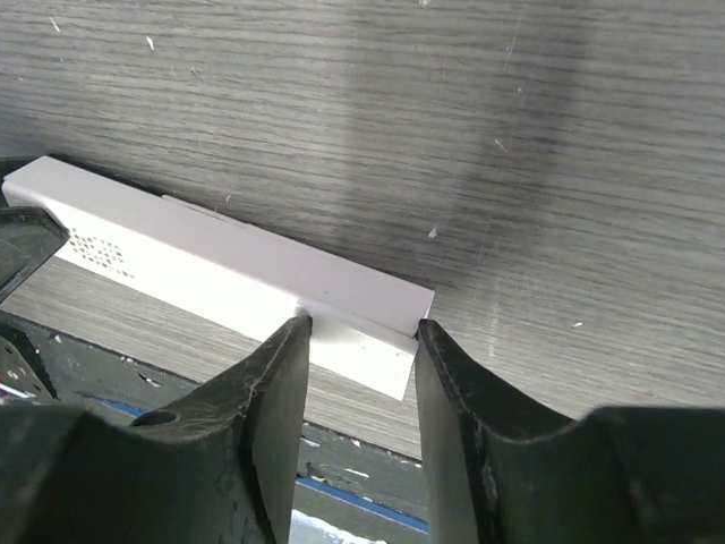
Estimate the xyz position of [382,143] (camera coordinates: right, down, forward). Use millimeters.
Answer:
(5, -34, 128)

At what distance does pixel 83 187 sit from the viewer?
16.8 cm

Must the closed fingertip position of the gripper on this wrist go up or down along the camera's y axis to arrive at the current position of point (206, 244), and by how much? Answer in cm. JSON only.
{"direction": "up", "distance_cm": 2.6}

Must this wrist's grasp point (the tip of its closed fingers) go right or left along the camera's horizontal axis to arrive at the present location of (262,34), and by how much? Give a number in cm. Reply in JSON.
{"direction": "left", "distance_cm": 2.4}

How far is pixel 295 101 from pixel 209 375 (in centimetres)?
16.7

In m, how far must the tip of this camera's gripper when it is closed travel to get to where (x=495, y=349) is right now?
0.046

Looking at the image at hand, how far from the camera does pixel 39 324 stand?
298 millimetres

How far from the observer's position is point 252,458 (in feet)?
0.231

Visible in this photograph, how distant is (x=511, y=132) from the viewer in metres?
0.113

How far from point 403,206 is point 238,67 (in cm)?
5.8

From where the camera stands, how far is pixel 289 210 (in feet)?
0.512

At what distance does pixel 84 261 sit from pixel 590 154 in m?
0.169

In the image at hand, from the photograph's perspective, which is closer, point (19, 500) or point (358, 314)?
point (19, 500)

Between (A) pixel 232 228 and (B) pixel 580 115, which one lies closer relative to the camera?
(B) pixel 580 115

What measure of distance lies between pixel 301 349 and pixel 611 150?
86 mm

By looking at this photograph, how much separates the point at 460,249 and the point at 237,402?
81mm

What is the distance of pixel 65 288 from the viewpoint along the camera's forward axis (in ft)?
0.828

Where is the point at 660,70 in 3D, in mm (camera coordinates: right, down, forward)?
(58, -39, 94)

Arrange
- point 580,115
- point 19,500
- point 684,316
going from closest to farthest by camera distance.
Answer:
point 19,500 < point 580,115 < point 684,316

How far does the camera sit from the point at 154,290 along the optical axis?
173 mm

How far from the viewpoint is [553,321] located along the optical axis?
143 millimetres

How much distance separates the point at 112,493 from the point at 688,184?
4.65 inches

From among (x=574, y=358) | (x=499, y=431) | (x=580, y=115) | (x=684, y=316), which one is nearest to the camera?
(x=499, y=431)

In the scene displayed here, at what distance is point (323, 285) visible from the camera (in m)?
0.149

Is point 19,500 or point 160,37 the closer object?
point 19,500

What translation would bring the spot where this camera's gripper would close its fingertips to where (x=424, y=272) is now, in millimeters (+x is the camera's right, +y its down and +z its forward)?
(20, -17, 1)

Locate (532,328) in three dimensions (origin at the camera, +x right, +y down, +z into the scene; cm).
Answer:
(5.2, 1.7, 14.8)
